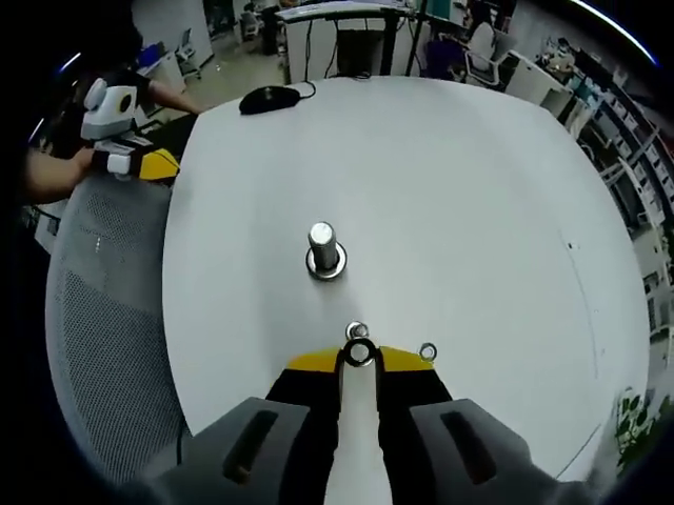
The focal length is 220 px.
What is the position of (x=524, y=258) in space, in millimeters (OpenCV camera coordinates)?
(225, 9, 222)

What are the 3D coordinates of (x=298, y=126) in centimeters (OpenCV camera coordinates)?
(-7.7, -18.9, 29.3)

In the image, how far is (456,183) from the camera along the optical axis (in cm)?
25.9

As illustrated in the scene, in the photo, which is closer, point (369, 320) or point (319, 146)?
point (369, 320)

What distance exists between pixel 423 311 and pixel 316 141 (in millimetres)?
253

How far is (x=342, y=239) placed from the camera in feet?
0.726

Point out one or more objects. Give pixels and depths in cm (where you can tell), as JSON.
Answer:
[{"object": "small threaded stud", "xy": [357, 331], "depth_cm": 18.4}, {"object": "round white table", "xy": [442, 179], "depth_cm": 26.0}, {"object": "larger bolt", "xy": [323, 249], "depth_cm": 15.5}, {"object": "small metal washer", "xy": [360, 354]}, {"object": "grey mesh chair", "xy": [100, 305]}]

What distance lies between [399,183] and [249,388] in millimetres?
273

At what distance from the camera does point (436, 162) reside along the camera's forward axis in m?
0.272

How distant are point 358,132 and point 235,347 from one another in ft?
1.021

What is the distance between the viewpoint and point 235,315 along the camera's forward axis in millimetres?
187

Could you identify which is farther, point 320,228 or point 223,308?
point 223,308

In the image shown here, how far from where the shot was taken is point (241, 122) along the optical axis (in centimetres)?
30.4

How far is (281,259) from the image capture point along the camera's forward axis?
0.692 feet

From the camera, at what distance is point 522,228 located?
239mm

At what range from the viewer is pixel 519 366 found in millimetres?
171

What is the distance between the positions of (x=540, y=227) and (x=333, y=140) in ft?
1.096

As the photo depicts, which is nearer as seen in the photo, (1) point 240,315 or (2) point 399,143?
(1) point 240,315
